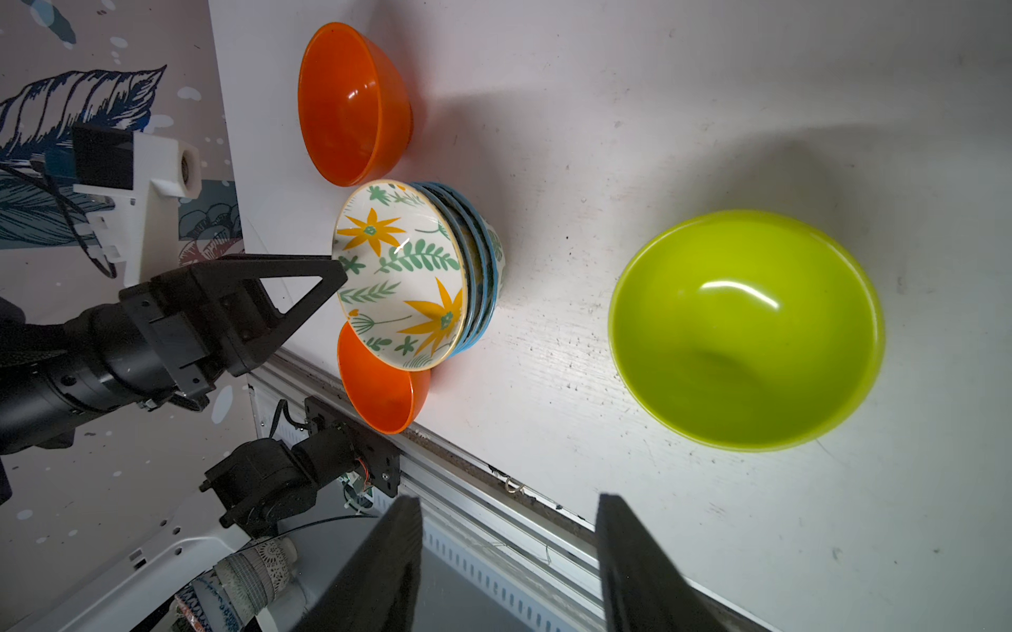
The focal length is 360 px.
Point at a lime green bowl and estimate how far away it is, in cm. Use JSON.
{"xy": [746, 332], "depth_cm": 20.3}
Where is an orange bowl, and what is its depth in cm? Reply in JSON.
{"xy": [353, 93], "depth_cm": 31.4}
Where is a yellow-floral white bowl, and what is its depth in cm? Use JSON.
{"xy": [402, 295], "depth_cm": 28.1}
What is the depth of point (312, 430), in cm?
51.0
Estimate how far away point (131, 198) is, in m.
0.193
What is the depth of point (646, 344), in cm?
21.2
